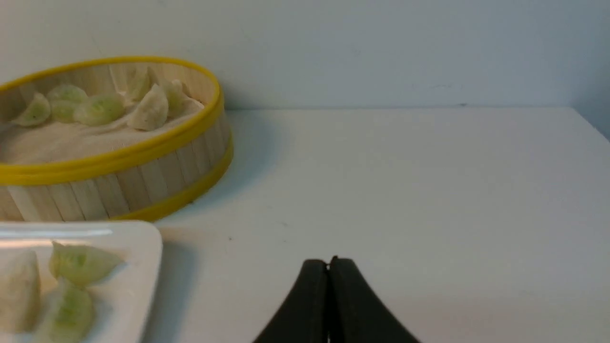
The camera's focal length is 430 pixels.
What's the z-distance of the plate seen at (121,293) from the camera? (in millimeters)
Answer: Around 324 mm.
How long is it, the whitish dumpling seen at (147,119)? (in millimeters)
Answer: close to 51 mm
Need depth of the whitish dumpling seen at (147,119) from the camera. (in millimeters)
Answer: 487 mm.
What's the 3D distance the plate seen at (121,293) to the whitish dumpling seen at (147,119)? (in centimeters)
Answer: It comes to 22.7 cm.
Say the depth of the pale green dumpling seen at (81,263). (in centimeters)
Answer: I'd say 33.6 cm.
